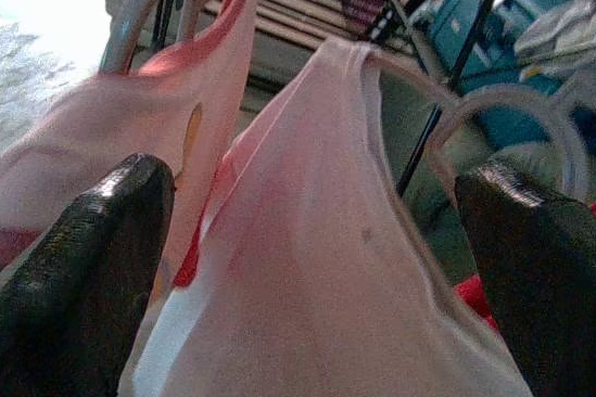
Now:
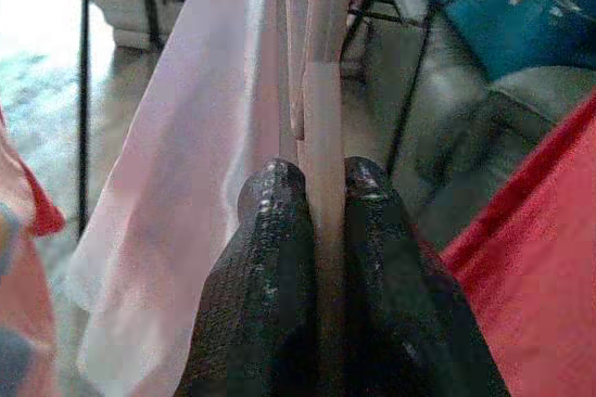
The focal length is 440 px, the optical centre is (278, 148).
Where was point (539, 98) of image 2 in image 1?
[545, 173]
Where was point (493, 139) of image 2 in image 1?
hidden
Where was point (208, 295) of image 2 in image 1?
on the gripper
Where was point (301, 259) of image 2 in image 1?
on the gripper
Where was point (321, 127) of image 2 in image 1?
moved
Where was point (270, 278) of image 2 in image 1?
on the gripper
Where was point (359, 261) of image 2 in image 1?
on the gripper
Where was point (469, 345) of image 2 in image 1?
on the gripper
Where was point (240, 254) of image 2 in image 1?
on the gripper
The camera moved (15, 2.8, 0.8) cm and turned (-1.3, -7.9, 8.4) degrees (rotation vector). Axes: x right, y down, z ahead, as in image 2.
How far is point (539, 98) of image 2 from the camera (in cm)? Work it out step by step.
In image 1: (545, 173)
Lens distortion: small
Without the rotation = (545, 173) rotated by (1.3, 7.9, -8.4) degrees = (636, 117)
Parallax in x = 636 − 539 = 97 px
Pixels from centre = 636 − 278 = 358 px
Depth = (focal length × move right − pixels from centre × move ahead) ÷ parallax = (440 × 15 − 358 × 0.8) ÷ 97 = (6600 − 286.4) ÷ 97 = 6313.6 ÷ 97 = 65.1 cm
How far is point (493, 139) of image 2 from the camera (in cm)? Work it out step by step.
In image 1: hidden, so can't triangulate
Depth ≈ 72.1 cm
